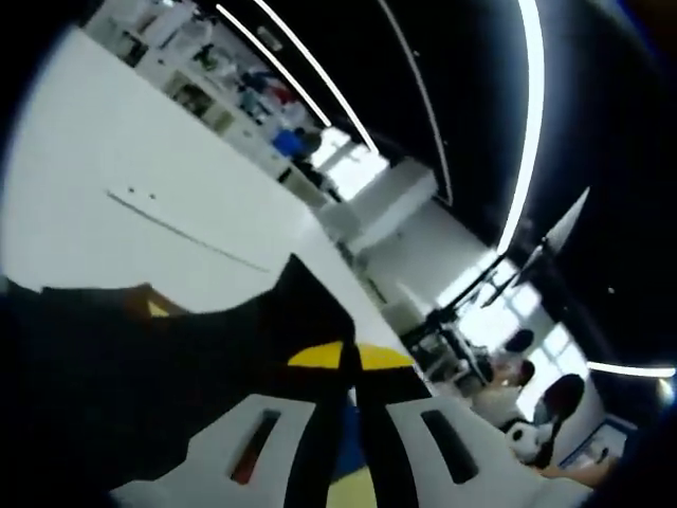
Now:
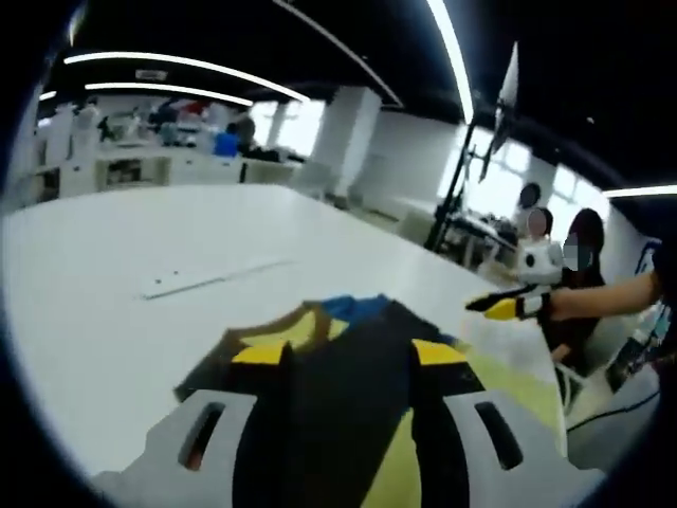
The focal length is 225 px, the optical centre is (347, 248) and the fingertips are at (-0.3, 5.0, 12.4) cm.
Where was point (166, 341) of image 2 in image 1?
[85, 243]
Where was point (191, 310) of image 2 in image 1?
[132, 239]
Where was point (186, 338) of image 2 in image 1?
[103, 257]
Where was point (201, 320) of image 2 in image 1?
[132, 254]
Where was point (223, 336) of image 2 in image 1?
[137, 287]
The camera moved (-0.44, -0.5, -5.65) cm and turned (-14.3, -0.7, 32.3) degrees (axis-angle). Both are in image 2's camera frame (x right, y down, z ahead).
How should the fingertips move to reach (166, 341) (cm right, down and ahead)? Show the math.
Same point in image 1: (85, 243)
Lens distortion: too large to triangulate
Depth ≈ 15.7 cm
Right of the camera ≈ -18.3 cm
Down from the camera ≈ 9.5 cm
Offset = (right, down, depth) - fingertips = (-18.3, 9.5, 15.7) - (-0.3, 5.0, 12.4) = (-18.0, 4.5, 3.3) cm
Between the fingers? no
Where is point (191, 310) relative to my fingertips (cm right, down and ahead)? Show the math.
Same point in image 1: (132, 239)
Lens distortion: too large to triangulate
Depth ≈ 21.0 cm
Right of the camera ≈ -18.3 cm
Down from the camera ≈ 7.3 cm
Offset = (right, down, depth) - fingertips = (-18.3, 7.3, 21.0) - (-0.3, 5.0, 12.4) = (-18.0, 2.3, 8.6) cm
Between the fingers? no
